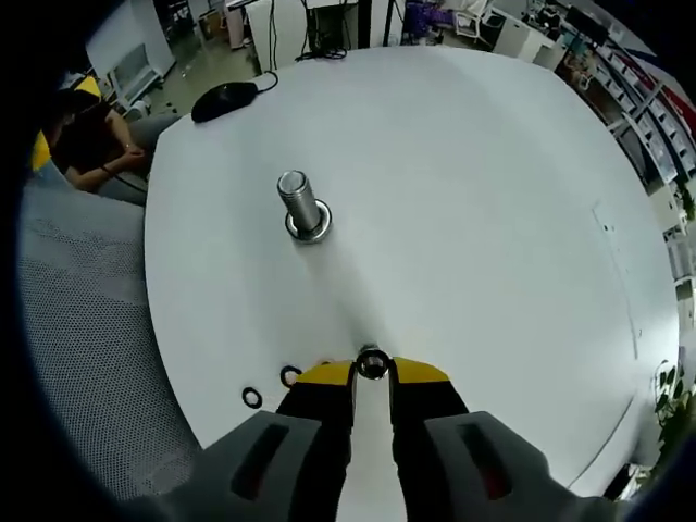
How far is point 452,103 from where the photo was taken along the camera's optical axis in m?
0.242

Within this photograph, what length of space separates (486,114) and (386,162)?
193 millimetres

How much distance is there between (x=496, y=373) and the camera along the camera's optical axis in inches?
5.95

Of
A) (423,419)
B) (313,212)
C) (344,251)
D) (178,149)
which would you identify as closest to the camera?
(423,419)

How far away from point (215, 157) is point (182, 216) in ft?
0.268

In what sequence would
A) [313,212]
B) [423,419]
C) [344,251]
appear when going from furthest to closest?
[344,251] > [313,212] > [423,419]

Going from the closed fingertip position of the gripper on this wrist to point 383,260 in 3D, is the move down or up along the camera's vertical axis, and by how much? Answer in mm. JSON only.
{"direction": "up", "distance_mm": 54}

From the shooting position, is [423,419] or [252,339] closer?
[423,419]

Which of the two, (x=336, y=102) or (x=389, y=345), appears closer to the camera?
(x=389, y=345)

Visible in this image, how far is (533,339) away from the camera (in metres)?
0.158

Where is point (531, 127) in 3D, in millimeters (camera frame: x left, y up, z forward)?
(-272, 209, 243)

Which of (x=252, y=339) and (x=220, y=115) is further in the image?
(x=220, y=115)

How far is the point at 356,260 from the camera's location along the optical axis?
0.178m

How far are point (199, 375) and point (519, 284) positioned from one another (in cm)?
30.2

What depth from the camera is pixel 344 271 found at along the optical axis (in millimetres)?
176

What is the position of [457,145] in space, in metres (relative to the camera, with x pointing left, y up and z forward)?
(-0.108, 0.127, 0.217)

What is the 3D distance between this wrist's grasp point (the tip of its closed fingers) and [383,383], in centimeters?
4.4

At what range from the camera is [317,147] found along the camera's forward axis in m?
0.212

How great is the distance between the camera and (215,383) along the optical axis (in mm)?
146

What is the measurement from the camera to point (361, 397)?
5.84 inches

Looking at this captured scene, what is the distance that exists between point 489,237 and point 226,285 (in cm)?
23.7

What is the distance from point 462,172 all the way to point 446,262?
0.333ft

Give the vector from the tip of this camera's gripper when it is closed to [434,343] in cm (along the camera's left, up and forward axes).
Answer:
(-4.5, -0.9, 3.3)

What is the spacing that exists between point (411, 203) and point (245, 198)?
156 mm

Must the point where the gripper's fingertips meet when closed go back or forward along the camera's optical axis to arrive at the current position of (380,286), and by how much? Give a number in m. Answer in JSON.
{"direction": "forward", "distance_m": 0.045}

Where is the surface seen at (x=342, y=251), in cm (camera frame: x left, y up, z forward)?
(1.5, 0.5, 18.0)

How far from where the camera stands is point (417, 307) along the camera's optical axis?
0.168 meters
